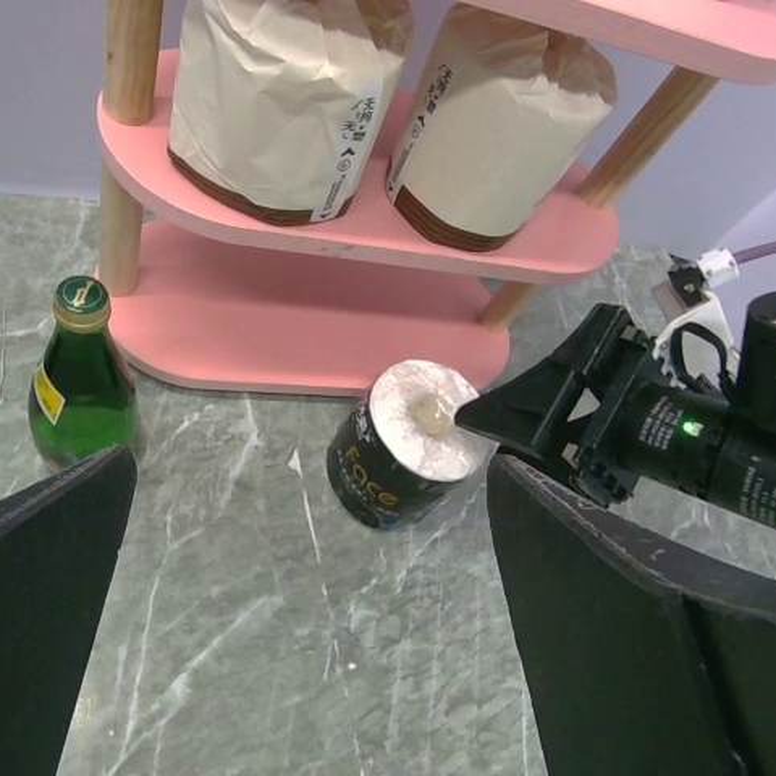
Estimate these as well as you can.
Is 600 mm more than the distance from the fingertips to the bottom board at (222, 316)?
Yes.
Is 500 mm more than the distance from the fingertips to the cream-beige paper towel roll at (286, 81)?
Yes.
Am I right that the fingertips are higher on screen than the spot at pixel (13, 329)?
No.
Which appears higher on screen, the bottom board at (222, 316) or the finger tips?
The bottom board at (222, 316).
